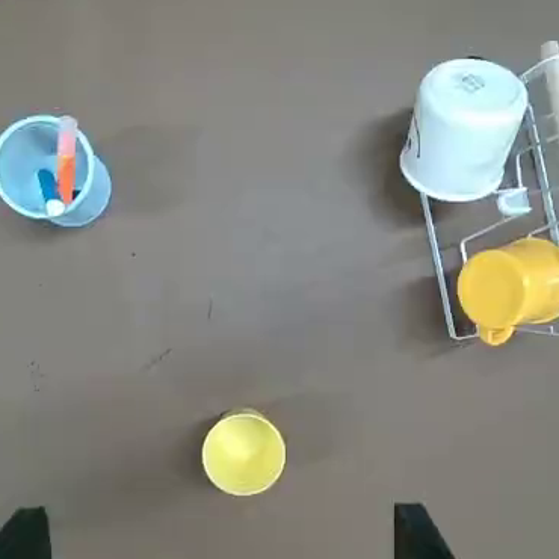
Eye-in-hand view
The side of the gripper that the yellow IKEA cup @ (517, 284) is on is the right.
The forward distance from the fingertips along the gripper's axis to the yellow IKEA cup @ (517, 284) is 308 mm.
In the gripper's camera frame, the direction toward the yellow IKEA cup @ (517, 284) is up.
